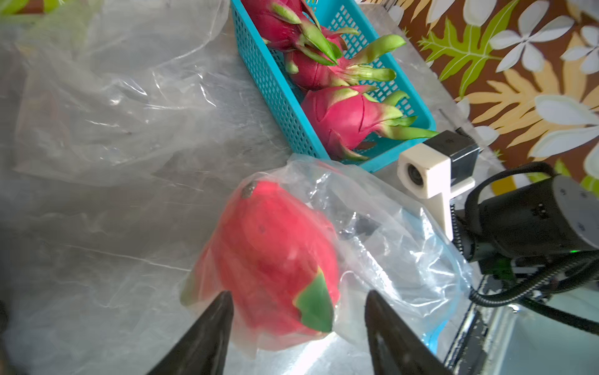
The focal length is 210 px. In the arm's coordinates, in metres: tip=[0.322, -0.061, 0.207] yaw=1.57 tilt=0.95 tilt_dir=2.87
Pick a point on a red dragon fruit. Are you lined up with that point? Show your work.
Red dragon fruit: pixel (288, 32)
Going straight down, the gripper lands at: (243, 295)
Gap right in the picture ~ 0.014 m
Gap up in the picture ~ 0.321 m
Picture right, in the arm's axes = (cos(yaw), sin(yaw)) = (cos(1.57), sin(1.57)) = (0.001, 1.000)
Picture up, in the arm's axes = (-sin(yaw), cos(yaw)) = (-1.000, 0.001)
Move = gap right * picture right + gap up * picture up = 0.014 * (0.001, 1.000) + 0.321 * (-1.000, 0.001) = (-0.321, 0.014) m
Goal = tip + move = (0.322, -0.061) + (-0.321, 0.014) = (0.001, -0.047) m
Length of the move = sqrt((-0.321)**2 + 0.014**2) = 0.321 m
Lined up (within 0.02 m)? 0.321 >= 0.02, so no
